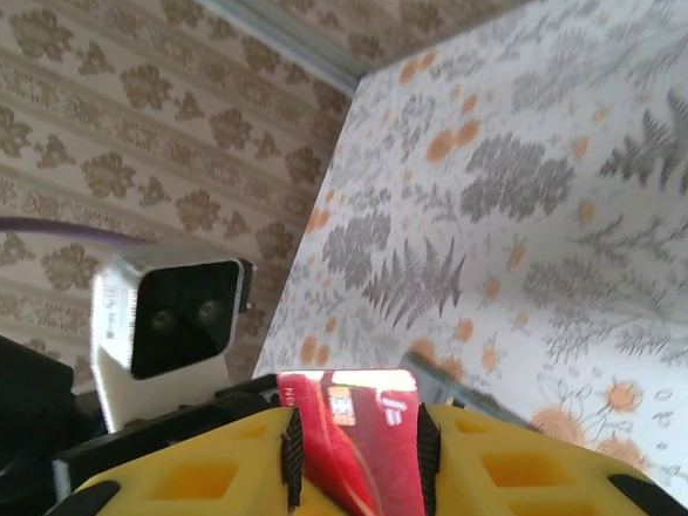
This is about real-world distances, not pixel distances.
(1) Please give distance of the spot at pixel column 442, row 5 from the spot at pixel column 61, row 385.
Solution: I'd say 58.2cm.
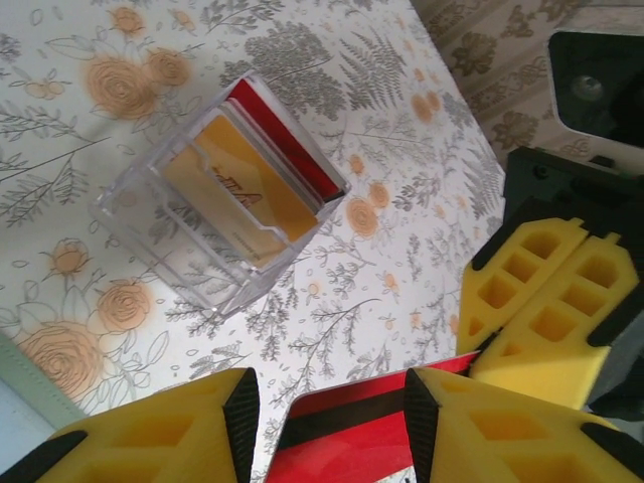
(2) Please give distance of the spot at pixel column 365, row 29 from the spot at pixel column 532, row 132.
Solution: I'd say 32.9cm.
